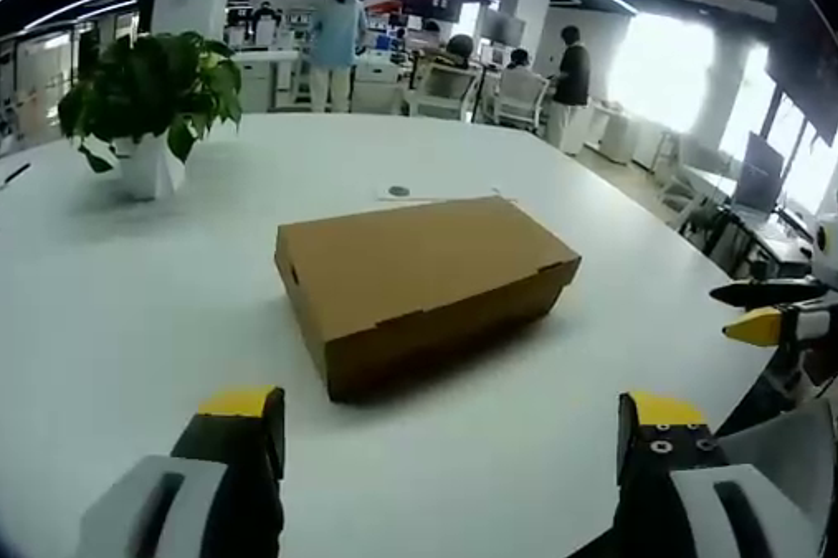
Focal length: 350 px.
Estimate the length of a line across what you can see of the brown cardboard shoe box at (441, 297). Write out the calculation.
Real span ≈ 17.1 cm
Endpoints: (402, 206), (464, 350)
Span in the image = sqrt((464 - 402)^2 + (350 - 206)^2) = 157 px
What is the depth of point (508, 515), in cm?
20.6
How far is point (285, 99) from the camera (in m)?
2.930
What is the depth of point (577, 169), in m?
1.039
